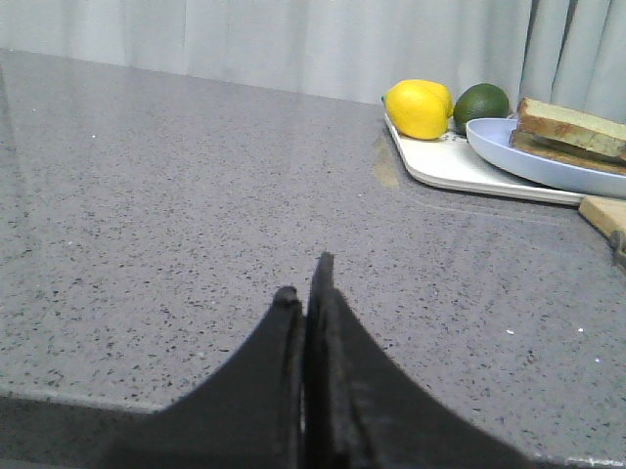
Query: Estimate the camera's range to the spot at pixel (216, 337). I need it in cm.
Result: 23
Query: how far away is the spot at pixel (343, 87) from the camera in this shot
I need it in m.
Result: 0.76
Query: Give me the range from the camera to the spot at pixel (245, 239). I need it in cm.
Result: 31
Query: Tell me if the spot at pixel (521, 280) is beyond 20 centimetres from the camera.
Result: Yes.
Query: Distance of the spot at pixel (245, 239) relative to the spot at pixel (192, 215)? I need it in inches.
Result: 2
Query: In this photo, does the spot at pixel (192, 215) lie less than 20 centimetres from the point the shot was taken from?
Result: No.
